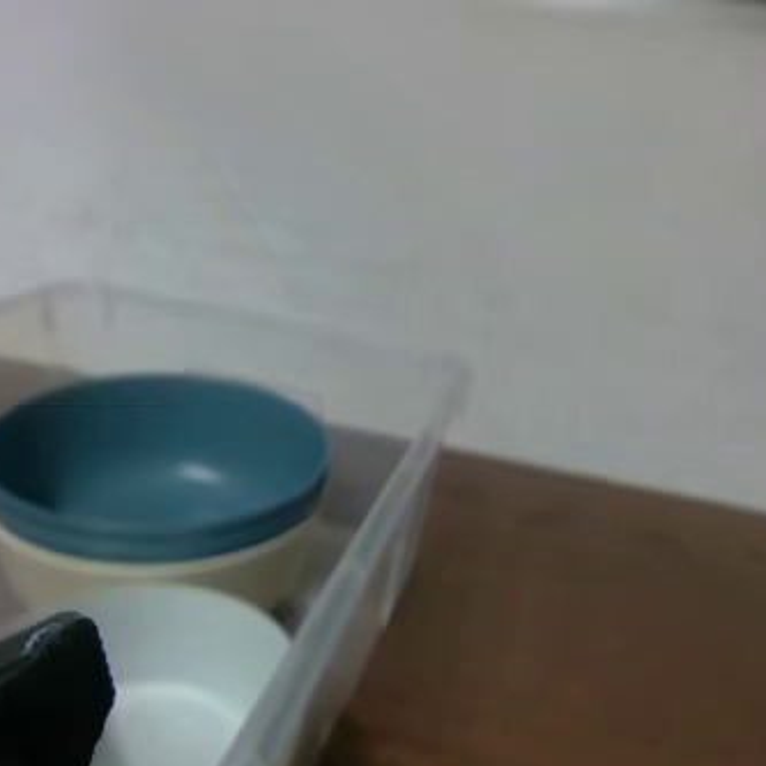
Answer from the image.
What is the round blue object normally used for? It is normally used for holding or serving food.
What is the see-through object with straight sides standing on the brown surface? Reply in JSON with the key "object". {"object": "clear plastic bin"}
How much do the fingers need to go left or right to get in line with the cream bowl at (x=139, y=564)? Left 5.3 inches.
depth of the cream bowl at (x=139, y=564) 12.4 inches.
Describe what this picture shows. A clear plastic bin holding blue, cream and white bowls sits on a brown surface by a pale wall, with part of a black gripper at the lower left.
